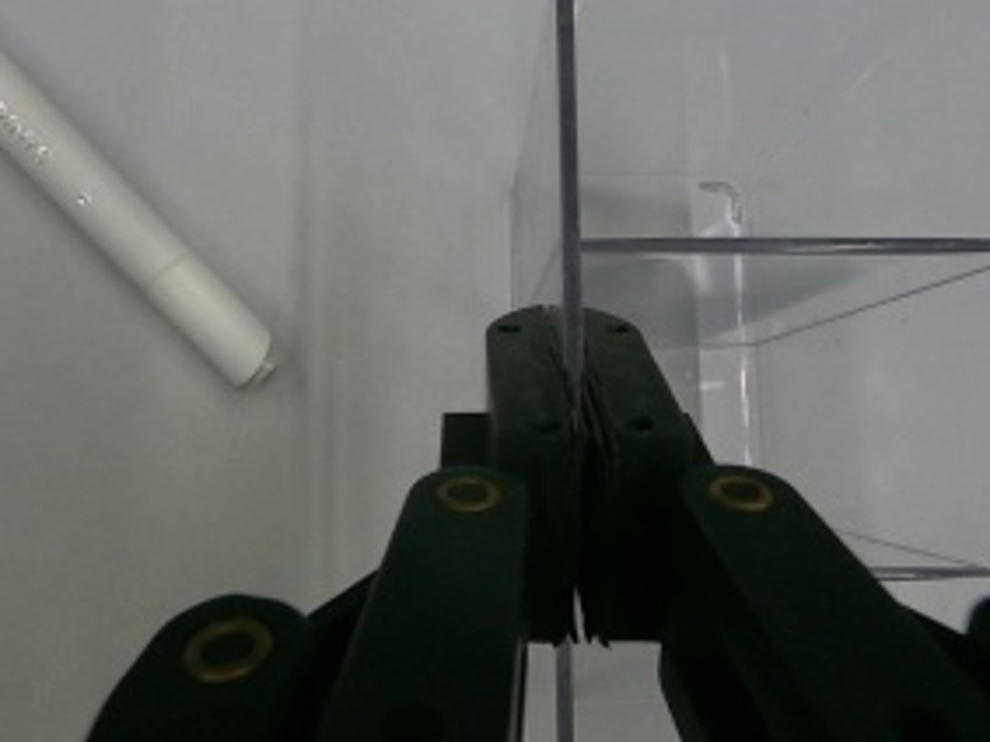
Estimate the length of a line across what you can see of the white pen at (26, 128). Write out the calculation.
True size ≈ 1.2 cm
Opposite edges: (6, 148), (51, 105)
Size in the image = √((51 − 6)² + (148 − 105)²) = 62 px
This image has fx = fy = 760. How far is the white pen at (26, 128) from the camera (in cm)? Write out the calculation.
Distance = focal length × true size ÷ size in the image = 760 × 1.2 ÷ 62 = 14.7 cm
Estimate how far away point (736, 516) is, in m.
0.07
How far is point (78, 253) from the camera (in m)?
0.15
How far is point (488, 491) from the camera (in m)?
0.07
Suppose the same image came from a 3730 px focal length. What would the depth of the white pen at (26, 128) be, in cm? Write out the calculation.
Distance = focal length × true size ÷ size in the image = 3730 × 1.2 ÷ 62 = 72.2 cm
